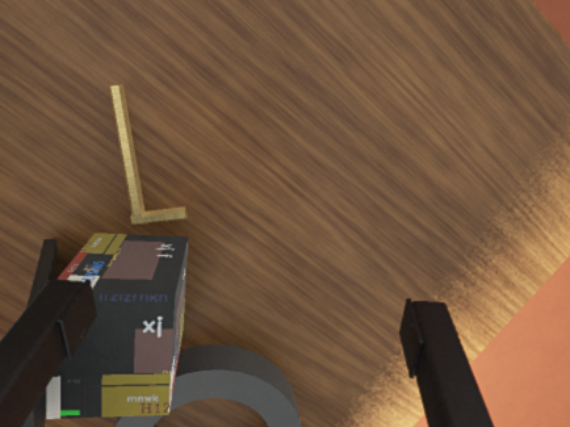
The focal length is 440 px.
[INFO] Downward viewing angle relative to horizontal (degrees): 71
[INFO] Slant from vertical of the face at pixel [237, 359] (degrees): 0
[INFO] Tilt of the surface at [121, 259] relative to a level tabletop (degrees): 90
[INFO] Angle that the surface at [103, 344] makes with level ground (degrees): 0
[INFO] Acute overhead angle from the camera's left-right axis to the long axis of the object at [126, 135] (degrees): 85
